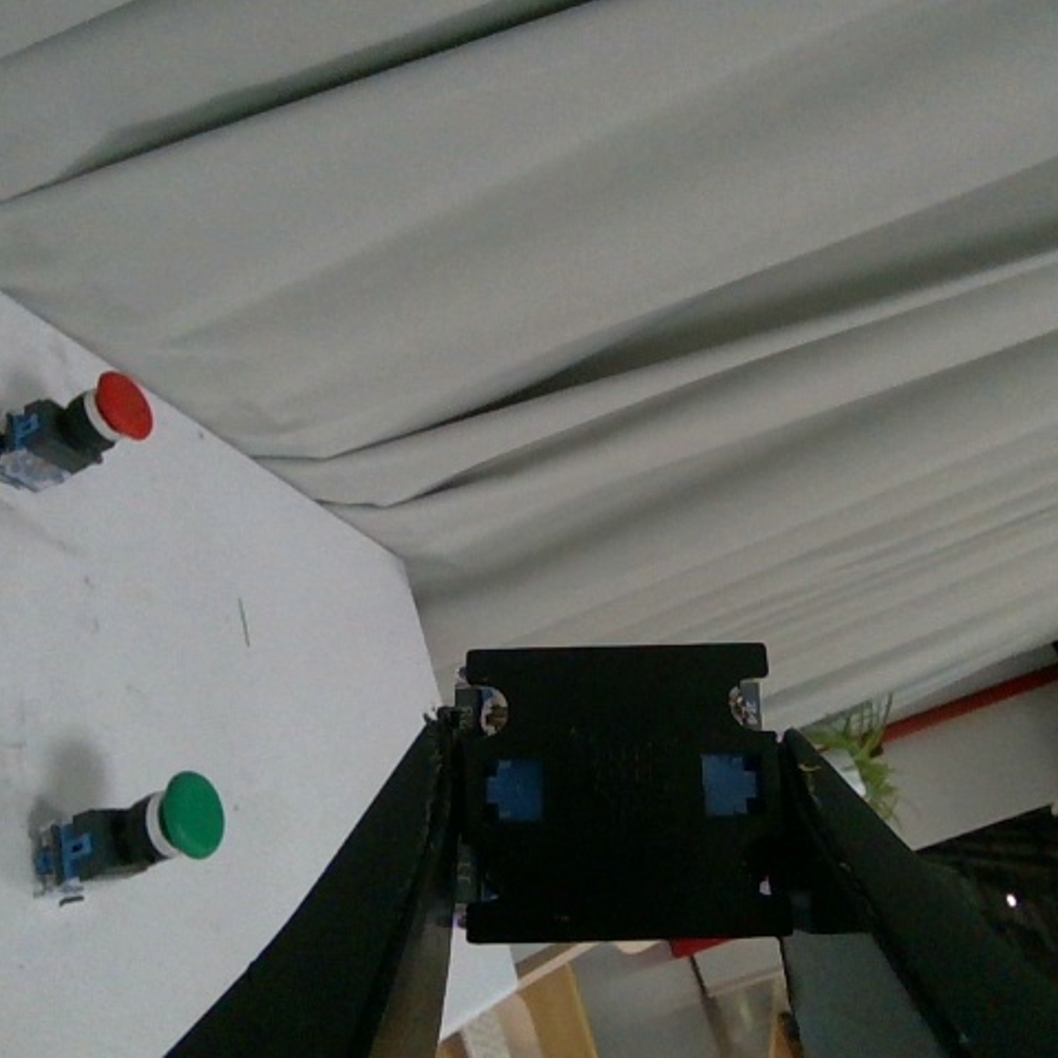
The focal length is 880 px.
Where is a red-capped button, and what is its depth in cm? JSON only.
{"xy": [120, 400], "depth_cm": 45.0}
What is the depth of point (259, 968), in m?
0.064
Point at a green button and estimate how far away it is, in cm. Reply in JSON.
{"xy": [191, 813], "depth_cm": 38.4}
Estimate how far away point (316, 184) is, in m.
0.464
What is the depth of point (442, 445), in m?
0.749
